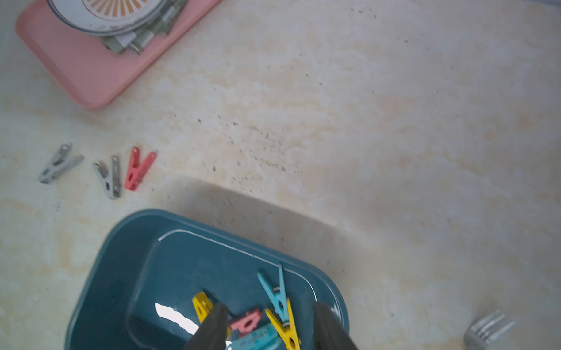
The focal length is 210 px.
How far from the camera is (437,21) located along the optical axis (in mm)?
322

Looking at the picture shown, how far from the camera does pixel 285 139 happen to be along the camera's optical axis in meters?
0.282

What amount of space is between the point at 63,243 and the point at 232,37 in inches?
13.97

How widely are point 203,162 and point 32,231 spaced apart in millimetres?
243

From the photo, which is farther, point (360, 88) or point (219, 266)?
point (360, 88)

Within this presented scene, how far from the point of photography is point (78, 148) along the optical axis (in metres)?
0.282

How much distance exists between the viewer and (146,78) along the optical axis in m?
0.306

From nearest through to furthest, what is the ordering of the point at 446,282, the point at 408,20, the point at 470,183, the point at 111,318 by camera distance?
the point at 111,318 → the point at 446,282 → the point at 470,183 → the point at 408,20

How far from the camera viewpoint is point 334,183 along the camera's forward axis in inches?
10.52

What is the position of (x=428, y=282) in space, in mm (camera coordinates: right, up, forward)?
(171, -117, 240)

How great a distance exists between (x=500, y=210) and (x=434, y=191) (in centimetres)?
7.8

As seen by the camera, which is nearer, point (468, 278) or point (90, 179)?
point (468, 278)

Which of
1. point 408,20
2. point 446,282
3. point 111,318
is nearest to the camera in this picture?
point 111,318

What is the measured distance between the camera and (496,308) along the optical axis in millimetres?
234

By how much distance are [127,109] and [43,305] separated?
25.9 centimetres

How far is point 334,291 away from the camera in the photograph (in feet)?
0.588

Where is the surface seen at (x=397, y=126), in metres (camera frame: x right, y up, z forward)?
(0.155, 0.059, 0.285)

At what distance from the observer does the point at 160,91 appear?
0.301m

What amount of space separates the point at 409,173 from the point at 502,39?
0.764ft

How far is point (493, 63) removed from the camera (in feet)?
1.002

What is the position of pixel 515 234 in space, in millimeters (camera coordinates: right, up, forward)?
(277, -66, 253)

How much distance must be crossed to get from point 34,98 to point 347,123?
46.3cm

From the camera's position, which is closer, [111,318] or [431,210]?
[111,318]
